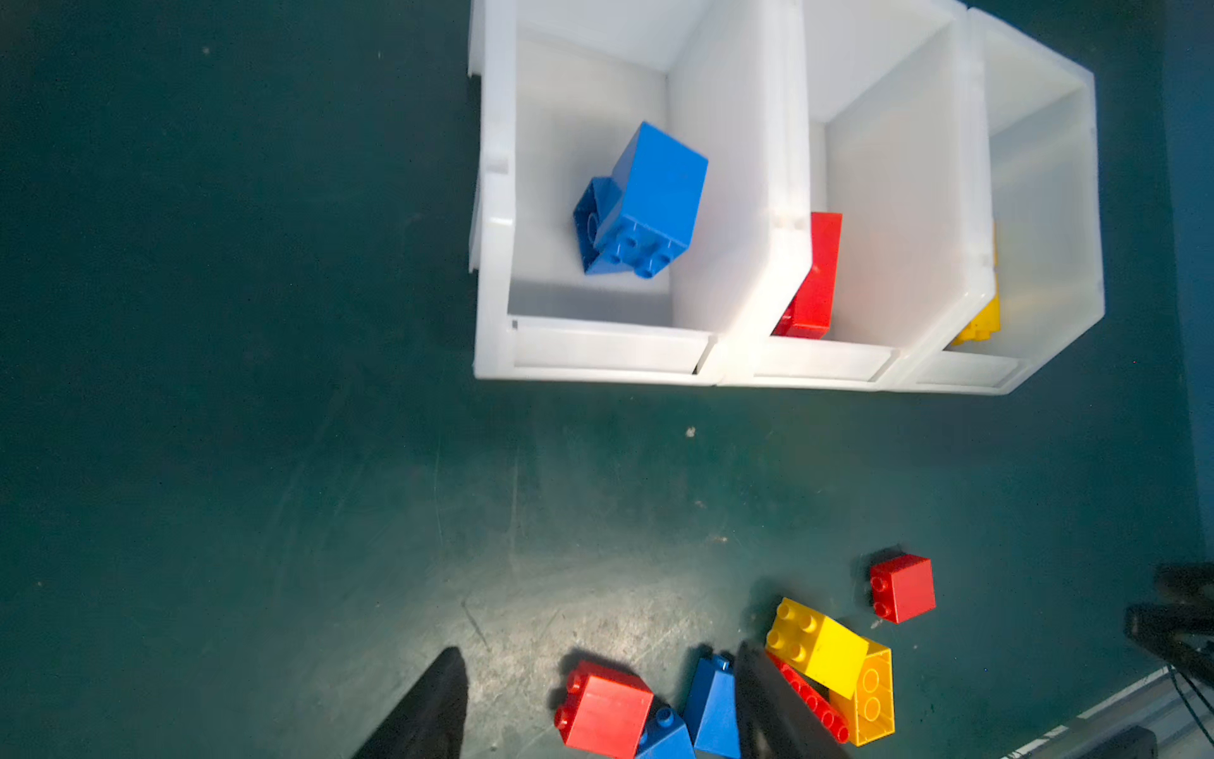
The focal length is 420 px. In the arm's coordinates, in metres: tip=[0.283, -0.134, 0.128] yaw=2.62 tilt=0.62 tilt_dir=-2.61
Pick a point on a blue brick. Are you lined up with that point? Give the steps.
Blue brick: pixel (664, 723)
Spot straight below the gripper: (513, 532)
Offset right in the picture ≈ 0.077 m
Offset up in the picture ≈ -0.096 m
Picture right, in the arm's axes = (cos(yaw), sin(yaw)) = (cos(2.62), sin(2.62)) = (-0.867, 0.498)
Picture up, in the arm's axes = (-sin(yaw), cos(yaw)) = (-0.498, -0.867)
Move = offset right · picture right + offset up · picture up = 0.077 · (-0.867, 0.498) + (-0.096) · (-0.498, -0.867) = (-0.019, 0.122) m
Goal = tip + move = (0.283, -0.134) + (-0.019, 0.122) = (0.264, -0.012) m
Distance to move = √((-0.019)² + 0.122²) = 0.123 m
Lined up (within 0.02 m)? 0.123 ≥ 0.02, so no
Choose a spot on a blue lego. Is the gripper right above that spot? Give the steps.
Blue lego: pixel (638, 207)
Spot straight below the gripper: (513, 532)
Offset right in the picture ≈ 0.037 m
Offset up in the picture ≈ 0.127 m
Picture right, in the arm's axes = (cos(yaw), sin(yaw)) = (cos(2.62), sin(2.62)) = (-0.867, 0.498)
Picture up, in the arm's axes = (-sin(yaw), cos(yaw)) = (-0.498, -0.867)
Move = offset right · picture right + offset up · picture up = 0.037 · (-0.867, 0.498) + 0.127 · (-0.498, -0.867) = (-0.095, -0.092) m
Goal = tip + move = (0.283, -0.134) + (-0.095, -0.092) = (0.188, -0.226) m
Distance to move = √((-0.095)² + (-0.092)²) = 0.132 m
Lined up (within 0.02 m)? 0.132 ≥ 0.02, so no
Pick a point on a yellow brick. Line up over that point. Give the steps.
Yellow brick: pixel (811, 641)
Spot straight below the gripper: (513, 532)
Offset right in the picture ≈ 0.160 m
Offset up in the picture ≈ -0.063 m
Picture right, in the arm's axes = (cos(yaw), sin(yaw)) = (cos(2.62), sin(2.62)) = (-0.867, 0.498)
Picture up, in the arm's axes = (-sin(yaw), cos(yaw)) = (-0.498, -0.867)
Move = offset right · picture right + offset up · picture up = 0.160 · (-0.867, 0.498) + (-0.063) · (-0.498, -0.867) = (-0.107, 0.134) m
Goal = tip + move = (0.283, -0.134) + (-0.107, 0.134) = (0.176, 0.000) m
Distance to move = √((-0.107)² + 0.134²) = 0.171 m
Lined up before moving (within 0.02 m)? 0.171 ≥ 0.02, so no
